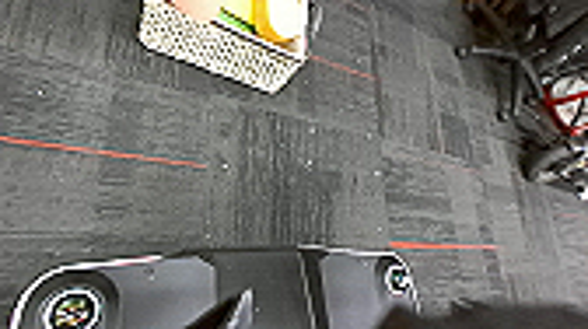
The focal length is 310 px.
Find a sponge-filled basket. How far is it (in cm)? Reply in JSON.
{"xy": [225, 50], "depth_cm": 78.3}
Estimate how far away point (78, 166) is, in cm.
65.2
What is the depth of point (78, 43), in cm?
71.0
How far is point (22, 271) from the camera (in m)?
0.57
